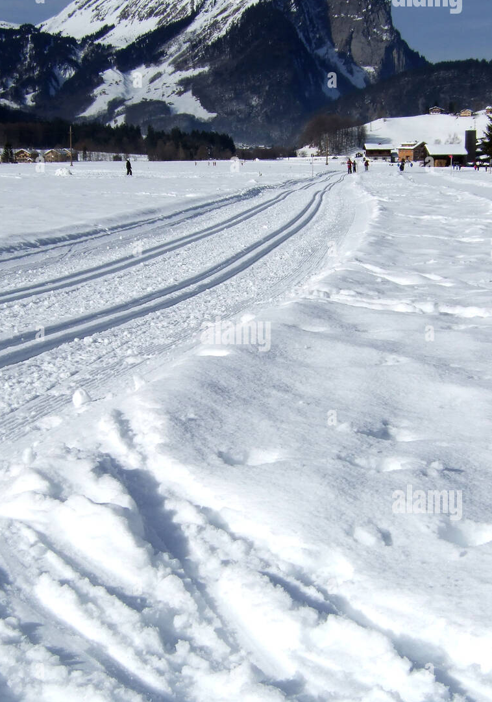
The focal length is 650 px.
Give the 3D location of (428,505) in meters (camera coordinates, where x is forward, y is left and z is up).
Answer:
(3.24, -0.90, -0.77)

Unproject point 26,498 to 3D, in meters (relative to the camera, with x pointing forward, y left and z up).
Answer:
(3.26, 1.11, -0.74)

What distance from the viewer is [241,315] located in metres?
7.13

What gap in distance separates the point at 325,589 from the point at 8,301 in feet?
20.6

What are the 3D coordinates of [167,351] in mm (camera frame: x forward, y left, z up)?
(5952, 714, -6)

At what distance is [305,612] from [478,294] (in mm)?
6634

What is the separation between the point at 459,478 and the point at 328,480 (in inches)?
28.6

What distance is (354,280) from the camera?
8912 mm

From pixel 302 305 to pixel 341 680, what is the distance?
5.34 meters

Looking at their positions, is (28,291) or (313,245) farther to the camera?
(313,245)

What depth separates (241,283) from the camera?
9.03 metres

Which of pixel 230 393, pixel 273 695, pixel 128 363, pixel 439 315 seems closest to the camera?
pixel 273 695

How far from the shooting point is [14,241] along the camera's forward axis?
41.2 feet

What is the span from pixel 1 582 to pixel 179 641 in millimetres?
846

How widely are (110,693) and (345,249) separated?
10457 mm

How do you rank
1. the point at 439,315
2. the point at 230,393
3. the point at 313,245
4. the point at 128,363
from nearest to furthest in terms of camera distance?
the point at 230,393 < the point at 128,363 < the point at 439,315 < the point at 313,245

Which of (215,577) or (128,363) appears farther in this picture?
(128,363)

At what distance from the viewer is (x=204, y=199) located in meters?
25.4

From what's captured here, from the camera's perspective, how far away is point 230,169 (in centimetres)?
7919

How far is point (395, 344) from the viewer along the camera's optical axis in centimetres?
604

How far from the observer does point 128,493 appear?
10.9ft

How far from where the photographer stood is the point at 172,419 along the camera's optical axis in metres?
4.14

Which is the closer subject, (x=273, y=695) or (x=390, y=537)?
(x=273, y=695)
